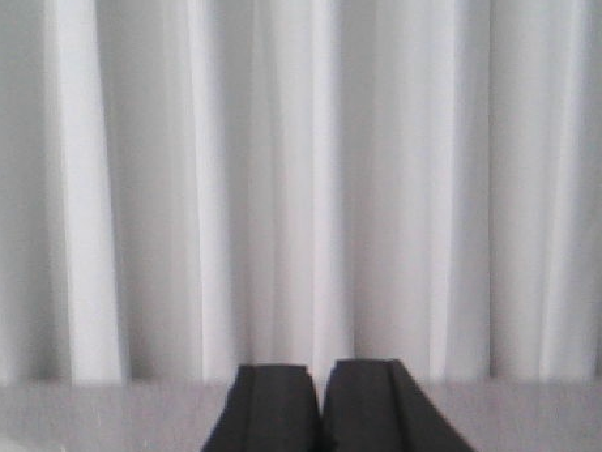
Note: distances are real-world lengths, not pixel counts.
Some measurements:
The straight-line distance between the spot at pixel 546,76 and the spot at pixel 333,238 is 29.0 cm.
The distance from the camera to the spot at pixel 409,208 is 74.4 cm.
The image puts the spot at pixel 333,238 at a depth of 72.6 cm.
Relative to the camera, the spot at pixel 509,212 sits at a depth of 73.9 cm.
